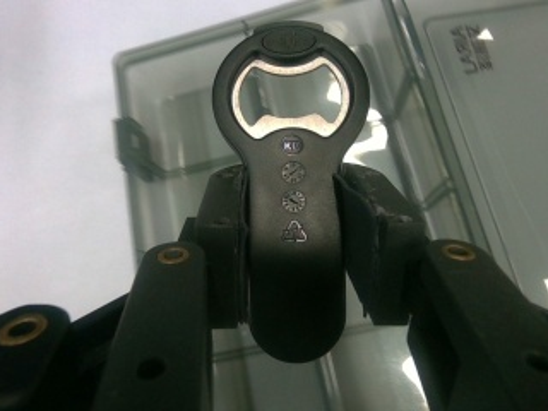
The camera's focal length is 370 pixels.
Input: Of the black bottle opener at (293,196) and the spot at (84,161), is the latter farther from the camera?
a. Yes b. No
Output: a
